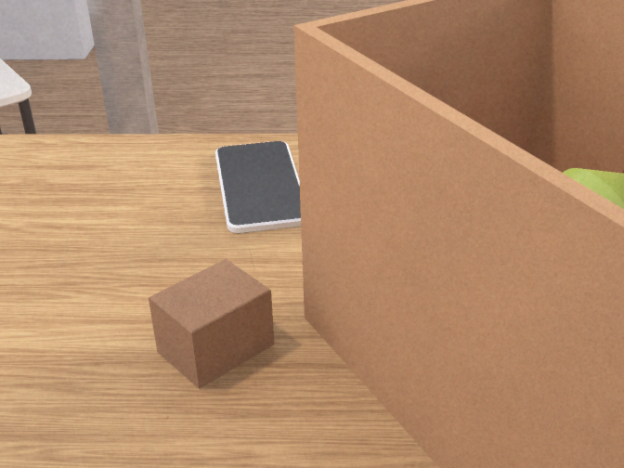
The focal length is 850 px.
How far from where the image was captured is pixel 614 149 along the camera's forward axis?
1.855 ft

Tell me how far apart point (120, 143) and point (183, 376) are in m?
0.36

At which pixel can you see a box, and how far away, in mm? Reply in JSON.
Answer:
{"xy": [212, 321], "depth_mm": 542}

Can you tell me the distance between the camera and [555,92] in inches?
23.53

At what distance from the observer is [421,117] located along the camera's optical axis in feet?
1.34

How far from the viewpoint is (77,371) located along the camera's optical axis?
0.58 m

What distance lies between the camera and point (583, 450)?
37.5 cm

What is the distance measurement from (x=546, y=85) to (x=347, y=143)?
197 millimetres

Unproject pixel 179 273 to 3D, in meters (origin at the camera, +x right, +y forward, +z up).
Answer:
(-0.104, 0.669, -0.031)

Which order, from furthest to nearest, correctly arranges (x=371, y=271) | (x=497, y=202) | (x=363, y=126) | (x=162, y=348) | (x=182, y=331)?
(x=162, y=348), (x=182, y=331), (x=371, y=271), (x=363, y=126), (x=497, y=202)

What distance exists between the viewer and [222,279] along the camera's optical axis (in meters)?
0.58

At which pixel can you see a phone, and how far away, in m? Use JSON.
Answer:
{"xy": [259, 187], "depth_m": 0.761}

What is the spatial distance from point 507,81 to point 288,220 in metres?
0.22

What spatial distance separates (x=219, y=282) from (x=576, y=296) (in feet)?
0.93

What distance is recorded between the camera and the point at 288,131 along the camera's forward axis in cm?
295.6

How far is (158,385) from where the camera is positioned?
565 millimetres

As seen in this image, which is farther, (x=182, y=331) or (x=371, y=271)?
(x=182, y=331)

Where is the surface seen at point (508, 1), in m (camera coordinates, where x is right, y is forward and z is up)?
(0.129, 0.560, 0.153)
